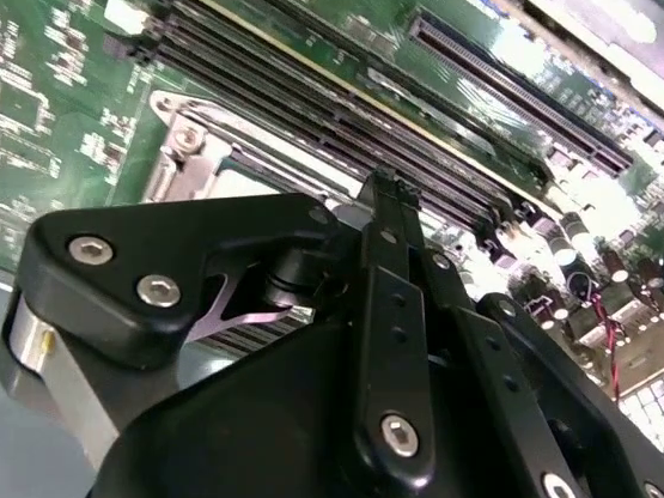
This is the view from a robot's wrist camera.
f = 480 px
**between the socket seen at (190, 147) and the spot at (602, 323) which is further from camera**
the spot at (602, 323)

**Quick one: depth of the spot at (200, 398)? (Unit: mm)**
around 64 mm

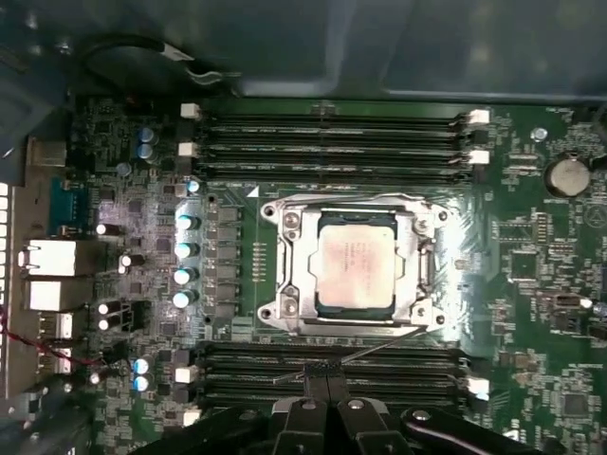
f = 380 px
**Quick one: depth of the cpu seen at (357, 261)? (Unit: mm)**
around 197 mm

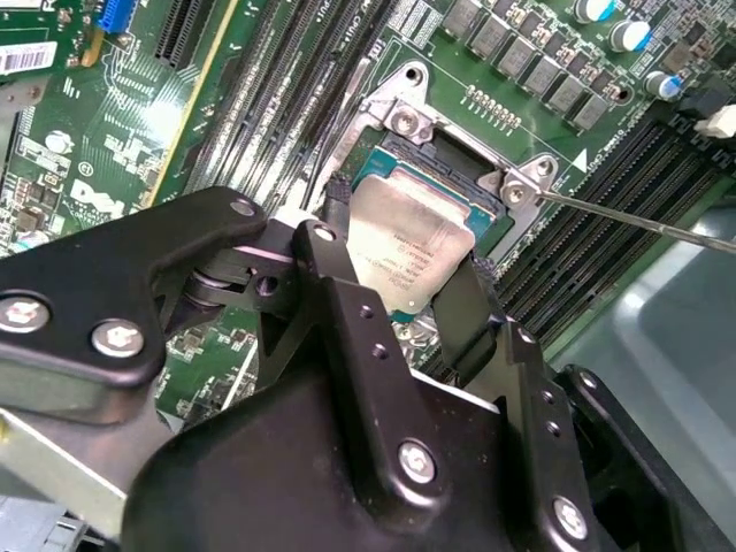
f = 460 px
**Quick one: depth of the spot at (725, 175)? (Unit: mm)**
around 156 mm

